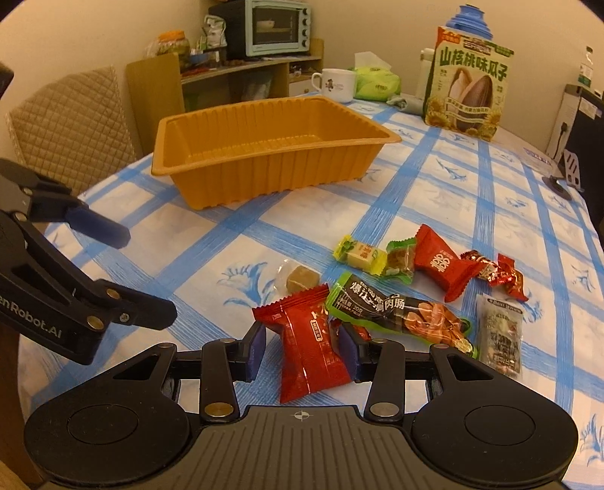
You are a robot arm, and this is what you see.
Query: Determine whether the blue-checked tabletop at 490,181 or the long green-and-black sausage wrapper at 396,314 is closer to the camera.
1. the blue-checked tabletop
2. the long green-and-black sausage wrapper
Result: 2. the long green-and-black sausage wrapper
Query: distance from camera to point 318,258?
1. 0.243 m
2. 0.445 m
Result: 1. 0.243 m
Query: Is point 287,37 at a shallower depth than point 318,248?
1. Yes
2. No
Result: 2. No
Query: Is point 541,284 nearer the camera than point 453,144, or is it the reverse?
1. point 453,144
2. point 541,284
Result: 2. point 541,284
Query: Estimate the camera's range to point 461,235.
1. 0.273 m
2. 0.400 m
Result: 1. 0.273 m
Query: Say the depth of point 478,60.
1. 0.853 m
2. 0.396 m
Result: 2. 0.396 m
